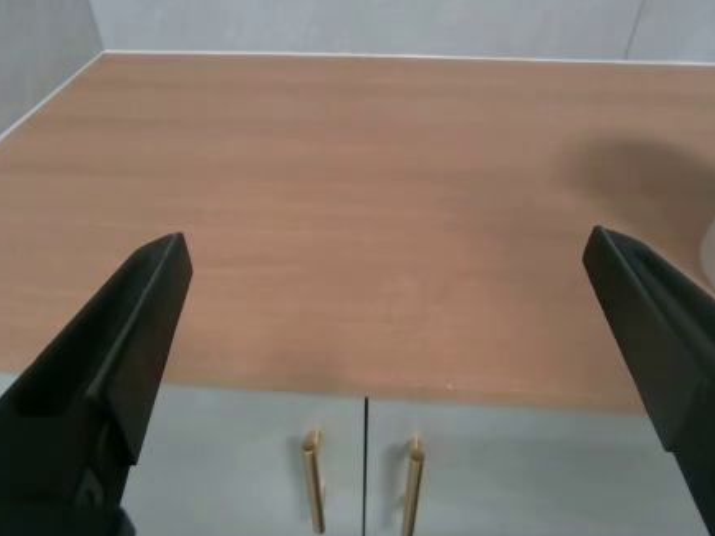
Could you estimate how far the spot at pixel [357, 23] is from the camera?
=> 31.1 inches
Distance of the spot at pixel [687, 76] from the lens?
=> 30.8 inches
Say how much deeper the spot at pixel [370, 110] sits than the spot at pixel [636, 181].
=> 4.5 inches
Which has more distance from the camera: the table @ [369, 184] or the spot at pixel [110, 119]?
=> the spot at pixel [110, 119]
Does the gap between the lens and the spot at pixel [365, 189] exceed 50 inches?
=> no
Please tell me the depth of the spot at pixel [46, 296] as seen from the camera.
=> 16.4 inches
